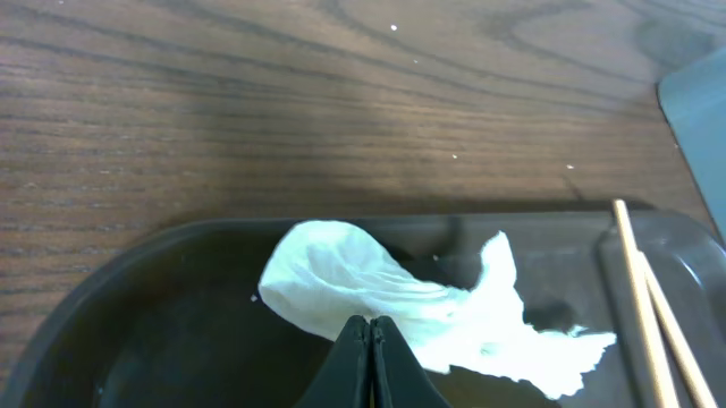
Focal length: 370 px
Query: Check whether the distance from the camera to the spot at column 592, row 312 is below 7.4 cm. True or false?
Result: False.
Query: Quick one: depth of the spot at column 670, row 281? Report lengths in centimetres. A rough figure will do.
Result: 19 cm.
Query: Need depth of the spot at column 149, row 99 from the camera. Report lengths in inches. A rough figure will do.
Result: 5 in.
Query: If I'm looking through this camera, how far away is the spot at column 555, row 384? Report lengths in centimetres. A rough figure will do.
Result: 14 cm.
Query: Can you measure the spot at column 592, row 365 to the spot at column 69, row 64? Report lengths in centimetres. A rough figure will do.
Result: 23 cm.
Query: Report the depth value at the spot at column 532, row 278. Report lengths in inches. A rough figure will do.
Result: 6 in.
